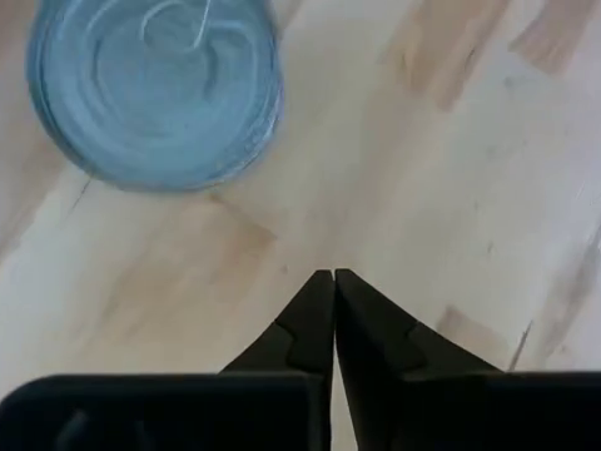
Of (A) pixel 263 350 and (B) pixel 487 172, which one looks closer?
(A) pixel 263 350

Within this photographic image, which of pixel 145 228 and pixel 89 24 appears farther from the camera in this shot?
pixel 145 228

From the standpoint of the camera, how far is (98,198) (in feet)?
0.55

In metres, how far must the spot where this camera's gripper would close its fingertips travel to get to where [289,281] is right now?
0.07

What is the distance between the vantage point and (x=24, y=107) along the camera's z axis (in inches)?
6.50

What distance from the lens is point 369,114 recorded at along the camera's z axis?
190 mm

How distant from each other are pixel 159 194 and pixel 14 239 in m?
0.06

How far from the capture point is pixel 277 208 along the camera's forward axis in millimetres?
181

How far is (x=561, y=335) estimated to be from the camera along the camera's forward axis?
0.20m

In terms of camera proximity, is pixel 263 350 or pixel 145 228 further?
pixel 145 228

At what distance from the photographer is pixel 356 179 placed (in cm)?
18.8

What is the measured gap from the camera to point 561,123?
0.678ft

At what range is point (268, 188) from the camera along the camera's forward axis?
7.12 inches

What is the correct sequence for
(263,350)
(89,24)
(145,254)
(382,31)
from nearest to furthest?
1. (263,350)
2. (89,24)
3. (145,254)
4. (382,31)

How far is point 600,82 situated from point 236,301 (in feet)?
0.72

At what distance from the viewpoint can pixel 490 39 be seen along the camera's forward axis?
201 mm

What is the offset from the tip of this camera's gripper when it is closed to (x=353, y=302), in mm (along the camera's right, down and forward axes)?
(0, -1, -23)

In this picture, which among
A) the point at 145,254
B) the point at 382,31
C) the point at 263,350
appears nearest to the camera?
the point at 263,350

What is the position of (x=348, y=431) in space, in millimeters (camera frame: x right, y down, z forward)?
(22, 93, 184)

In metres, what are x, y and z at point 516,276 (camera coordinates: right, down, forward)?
(0.107, 0.025, 0.200)

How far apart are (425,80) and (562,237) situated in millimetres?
106

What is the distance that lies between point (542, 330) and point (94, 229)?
8.46 inches

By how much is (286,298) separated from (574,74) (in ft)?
0.62

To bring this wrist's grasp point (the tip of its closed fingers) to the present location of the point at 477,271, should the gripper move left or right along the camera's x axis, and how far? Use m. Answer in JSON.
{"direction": "right", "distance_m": 0.075}

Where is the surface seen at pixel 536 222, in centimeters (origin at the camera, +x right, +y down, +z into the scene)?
(11.8, -0.2, 20.3)

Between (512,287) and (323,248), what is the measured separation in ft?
0.32

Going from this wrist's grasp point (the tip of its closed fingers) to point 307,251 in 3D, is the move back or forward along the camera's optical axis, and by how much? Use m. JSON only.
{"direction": "forward", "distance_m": 0.074}
